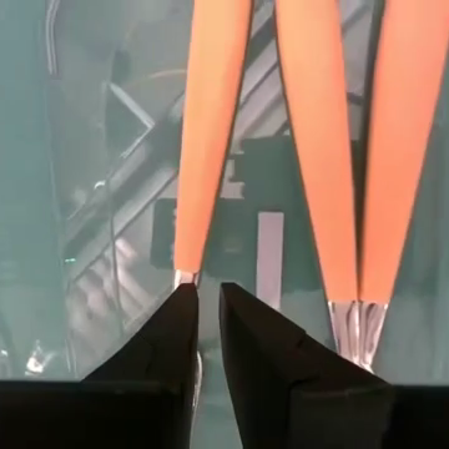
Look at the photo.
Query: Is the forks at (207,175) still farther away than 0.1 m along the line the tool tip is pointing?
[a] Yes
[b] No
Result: [b]
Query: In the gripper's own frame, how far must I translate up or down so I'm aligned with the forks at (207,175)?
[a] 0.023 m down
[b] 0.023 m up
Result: [b]
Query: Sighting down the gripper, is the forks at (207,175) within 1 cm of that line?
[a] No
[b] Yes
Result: [a]
